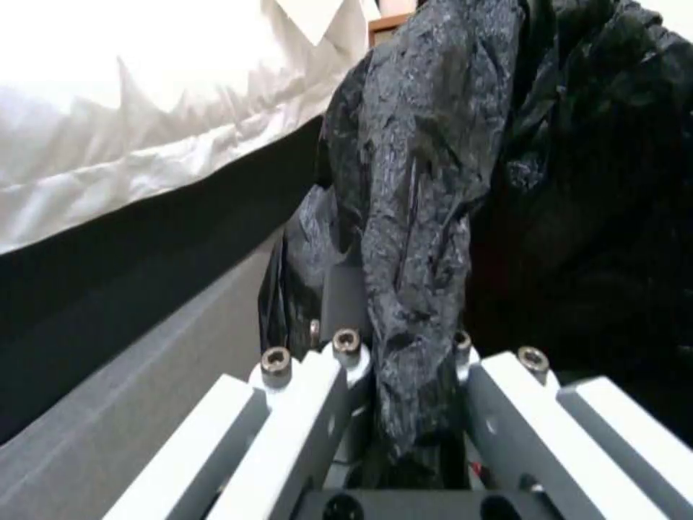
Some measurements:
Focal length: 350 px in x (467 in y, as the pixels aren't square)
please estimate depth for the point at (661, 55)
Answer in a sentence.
The distance from the camera to the point at (661, 55) is 150 mm.

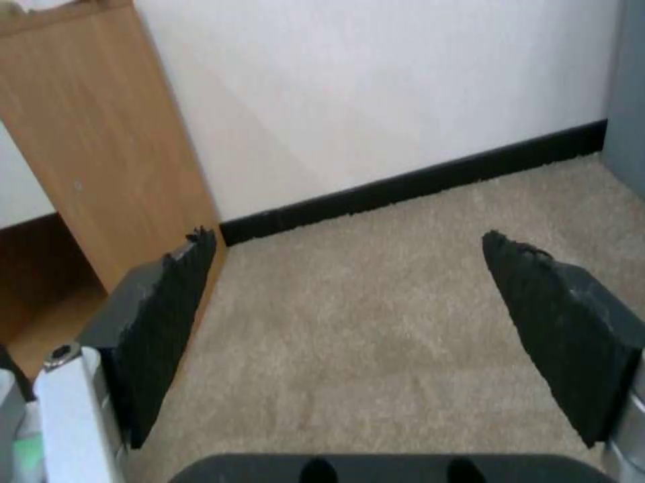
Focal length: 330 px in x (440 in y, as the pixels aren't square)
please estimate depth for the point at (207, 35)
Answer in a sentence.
The distance from the camera to the point at (207, 35) is 612 mm.

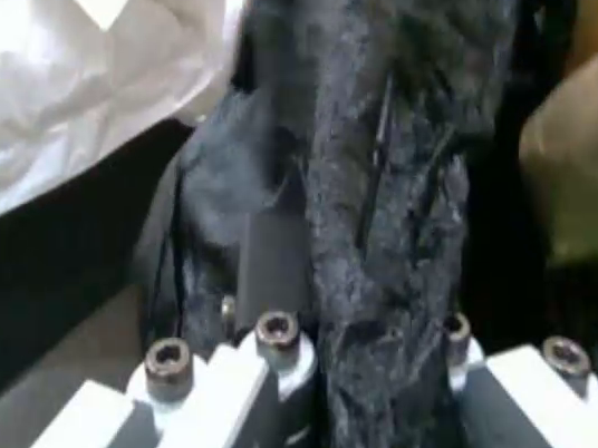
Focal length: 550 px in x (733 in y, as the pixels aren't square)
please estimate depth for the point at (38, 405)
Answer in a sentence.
The distance from the camera to the point at (38, 405) is 487 mm.

